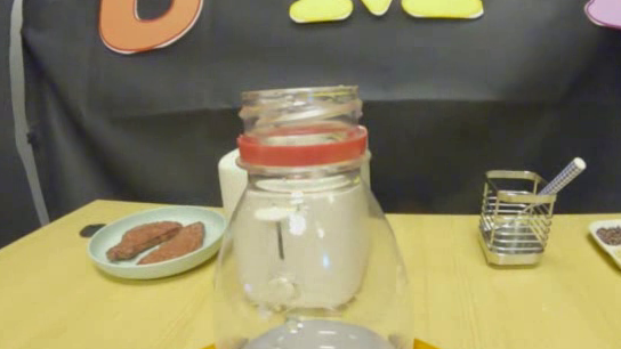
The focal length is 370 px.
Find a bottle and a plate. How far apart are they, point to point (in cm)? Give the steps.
Bottle: at (312, 301), depth ≈ 8.9 cm
Plate: at (129, 270), depth ≈ 39.5 cm
Offset across the image ≈ 22.9 cm
Depth offset = 39.5 - 8.9 = 30.6 cm
Straight-line distance = sqrt(offset across the image^2 + depth offset^2) = sqrt(22.9^2 + 30.6^2) = 38.2 cm
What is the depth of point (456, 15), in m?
0.52
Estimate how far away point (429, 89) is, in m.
0.57
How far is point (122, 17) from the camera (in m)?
0.66
